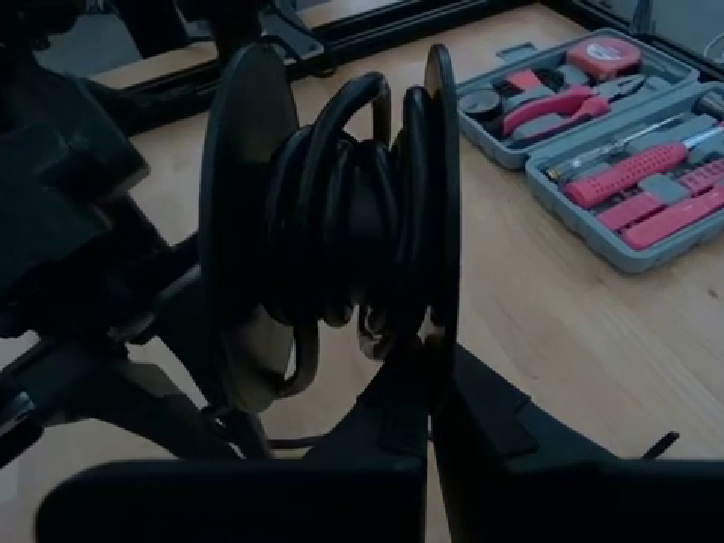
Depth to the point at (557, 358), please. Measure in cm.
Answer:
29.4
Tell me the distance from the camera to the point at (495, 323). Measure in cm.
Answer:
31.8
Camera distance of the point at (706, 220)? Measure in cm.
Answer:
31.3
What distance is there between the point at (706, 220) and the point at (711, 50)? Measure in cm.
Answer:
214.1
